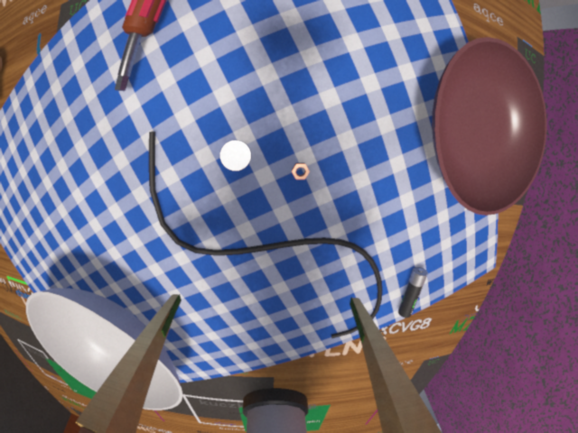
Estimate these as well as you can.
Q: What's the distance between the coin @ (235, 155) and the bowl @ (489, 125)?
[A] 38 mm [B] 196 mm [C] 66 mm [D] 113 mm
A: [B]
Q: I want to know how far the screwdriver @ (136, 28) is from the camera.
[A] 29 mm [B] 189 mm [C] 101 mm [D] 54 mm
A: [C]
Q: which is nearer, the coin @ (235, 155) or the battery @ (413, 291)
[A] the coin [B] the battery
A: [A]
